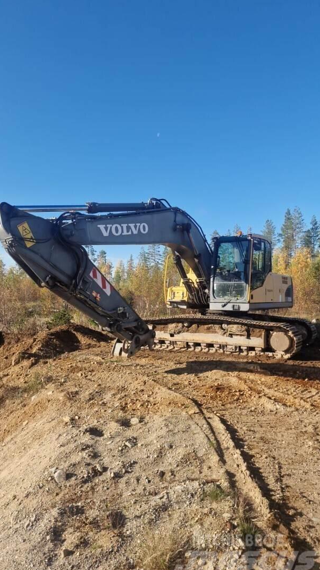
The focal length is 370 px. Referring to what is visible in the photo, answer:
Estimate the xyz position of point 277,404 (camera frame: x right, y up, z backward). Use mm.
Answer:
(1895, -1938, -5918)

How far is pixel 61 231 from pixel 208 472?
452cm

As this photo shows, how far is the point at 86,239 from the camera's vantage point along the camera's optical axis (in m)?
6.58

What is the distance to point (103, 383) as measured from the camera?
23.8 feet

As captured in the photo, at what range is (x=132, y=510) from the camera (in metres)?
3.23

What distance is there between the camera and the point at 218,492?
332 cm

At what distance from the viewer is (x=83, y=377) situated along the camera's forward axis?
25.7 feet

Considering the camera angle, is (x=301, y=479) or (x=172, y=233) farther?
(x=172, y=233)

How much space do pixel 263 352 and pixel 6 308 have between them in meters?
14.2

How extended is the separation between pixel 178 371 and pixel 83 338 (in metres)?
5.09

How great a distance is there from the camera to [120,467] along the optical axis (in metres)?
3.97

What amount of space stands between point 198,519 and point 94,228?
16.3 feet

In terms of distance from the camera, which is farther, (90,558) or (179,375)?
(179,375)

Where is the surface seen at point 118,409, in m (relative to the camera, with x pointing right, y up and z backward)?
(-0.65, -1.97, -5.79)

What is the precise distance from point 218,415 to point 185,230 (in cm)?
454

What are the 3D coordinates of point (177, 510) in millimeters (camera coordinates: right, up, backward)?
(154, -1954, -3169)

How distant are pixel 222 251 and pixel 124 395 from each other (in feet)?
15.4

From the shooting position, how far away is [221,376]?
24.9ft

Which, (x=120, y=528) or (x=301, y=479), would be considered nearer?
(x=120, y=528)

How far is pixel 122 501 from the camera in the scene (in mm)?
3400

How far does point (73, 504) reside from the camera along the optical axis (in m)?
3.39

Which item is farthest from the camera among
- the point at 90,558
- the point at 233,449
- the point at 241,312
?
the point at 241,312

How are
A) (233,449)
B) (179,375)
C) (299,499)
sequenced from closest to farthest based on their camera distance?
(299,499), (233,449), (179,375)
